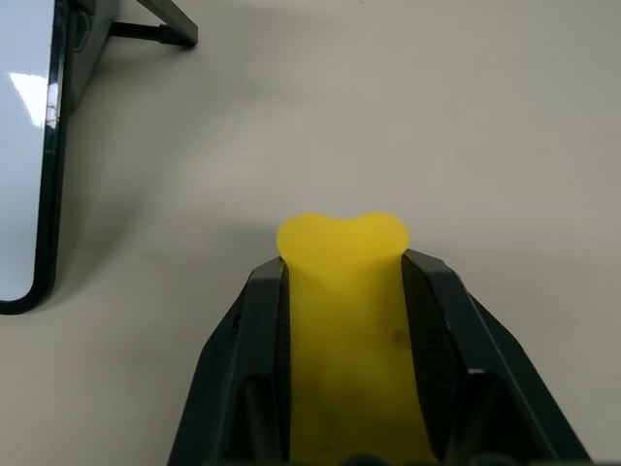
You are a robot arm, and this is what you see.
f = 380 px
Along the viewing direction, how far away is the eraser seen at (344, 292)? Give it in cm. The depth is 9.2 cm.
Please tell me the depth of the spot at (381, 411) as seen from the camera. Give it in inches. Roughly 3.2 in from the viewpoint.
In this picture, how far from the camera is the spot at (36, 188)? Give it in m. I'd say 0.104 m.
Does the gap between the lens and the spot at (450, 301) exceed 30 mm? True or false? True.
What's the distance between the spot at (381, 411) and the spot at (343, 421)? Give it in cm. It comes to 0.9 cm.
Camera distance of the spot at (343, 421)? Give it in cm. Depth: 8.0 cm.
